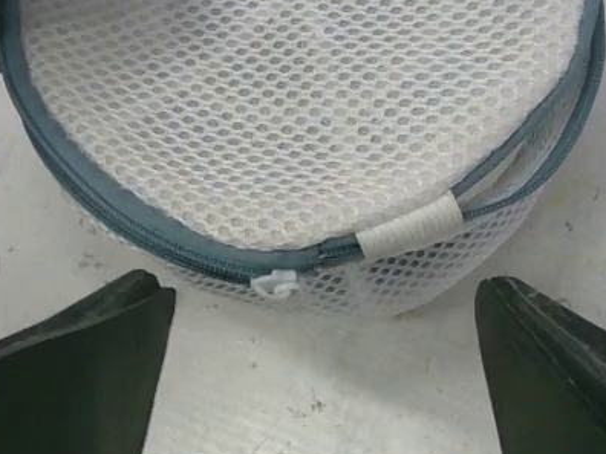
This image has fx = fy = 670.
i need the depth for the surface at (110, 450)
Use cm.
11.6 centimeters
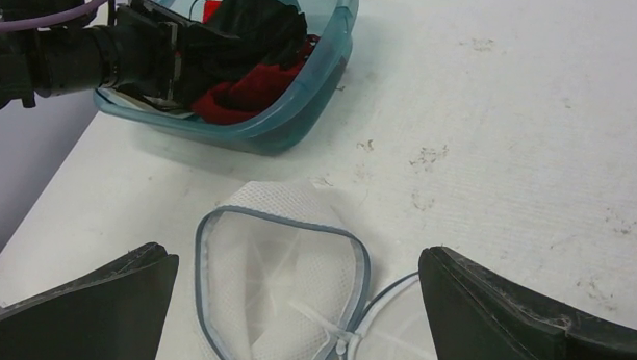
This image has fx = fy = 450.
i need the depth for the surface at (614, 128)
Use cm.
38.0 centimeters
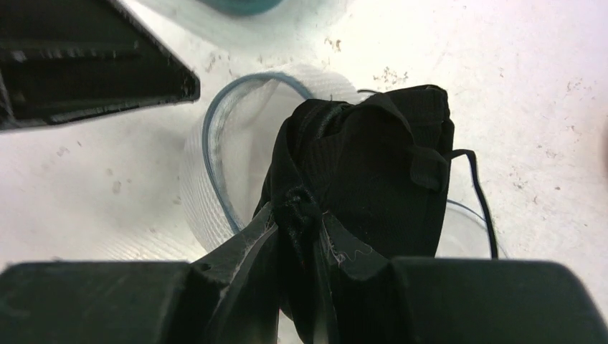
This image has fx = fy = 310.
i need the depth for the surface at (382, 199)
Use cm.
16.5 centimeters
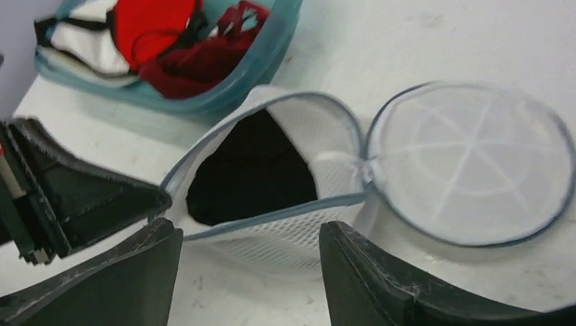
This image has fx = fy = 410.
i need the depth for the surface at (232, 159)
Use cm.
34.8 centimeters
